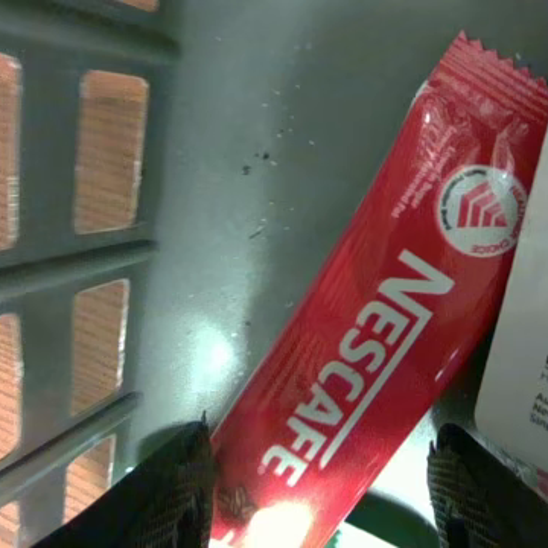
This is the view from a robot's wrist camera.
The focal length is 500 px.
Suppose a robot must pull the red Nescafe sachet at (395, 289), not push it, so it lines up with the image centre. Which side of the red Nescafe sachet at (395, 289) should the gripper hold, left or right?
Left

Cropping away the half of the image with the red Nescafe sachet at (395, 289), which half would be kept, left or right?
Left

